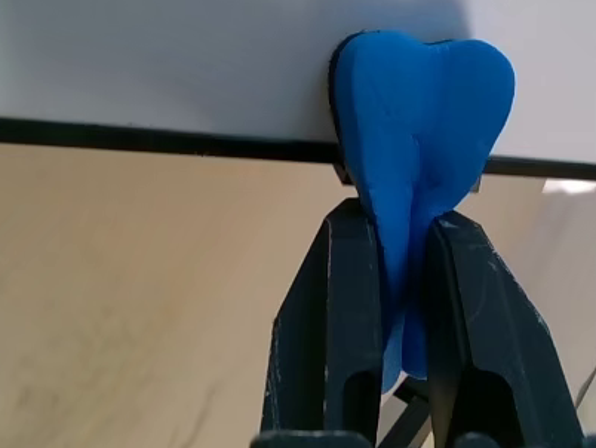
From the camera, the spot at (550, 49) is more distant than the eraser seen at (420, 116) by 0.03 m.
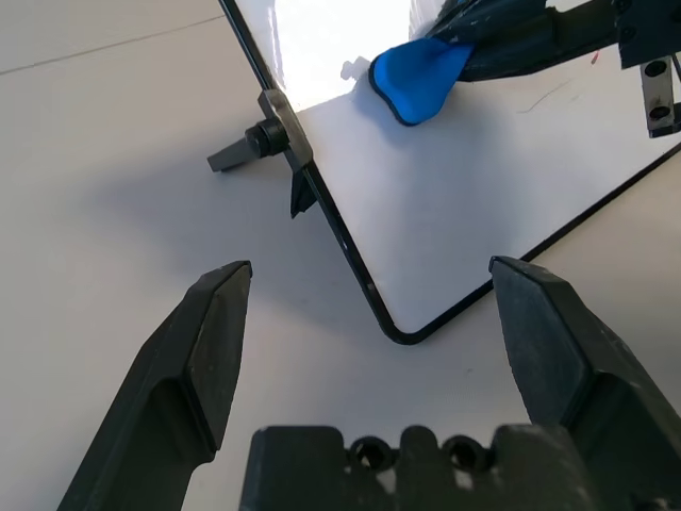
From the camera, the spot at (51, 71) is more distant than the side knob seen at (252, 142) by 0.11 m.
